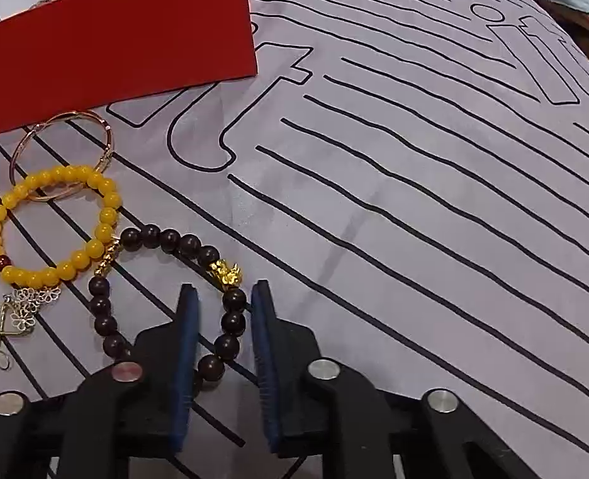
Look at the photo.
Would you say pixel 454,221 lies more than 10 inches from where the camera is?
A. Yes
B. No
B.
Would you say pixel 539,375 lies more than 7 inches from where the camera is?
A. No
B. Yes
A.
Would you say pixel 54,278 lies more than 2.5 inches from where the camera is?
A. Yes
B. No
A.
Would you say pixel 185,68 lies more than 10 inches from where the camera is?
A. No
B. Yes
A.
